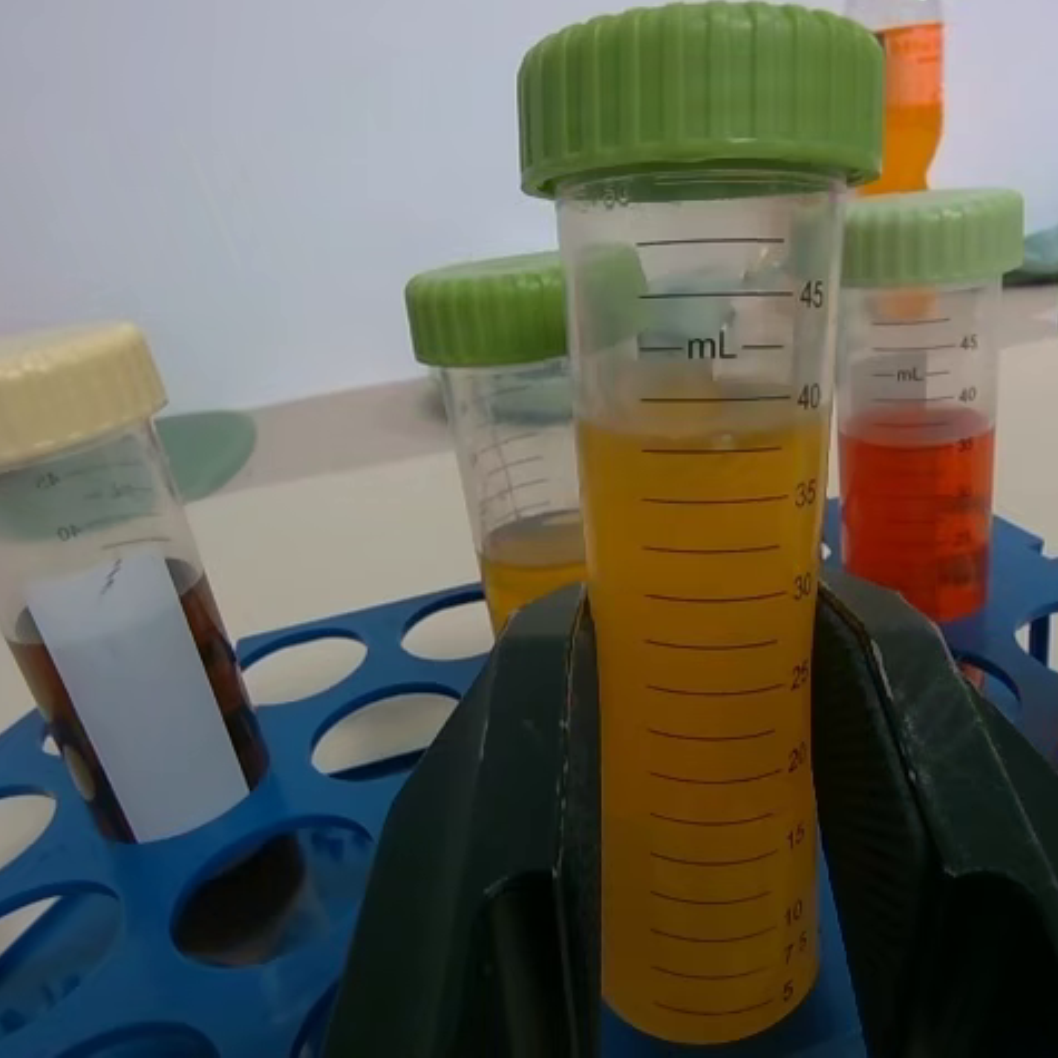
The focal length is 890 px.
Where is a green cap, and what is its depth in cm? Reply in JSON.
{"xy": [682, 83], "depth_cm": 6.9}
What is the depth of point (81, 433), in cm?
11.6
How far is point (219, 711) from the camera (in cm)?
14.0
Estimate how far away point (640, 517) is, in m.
0.083
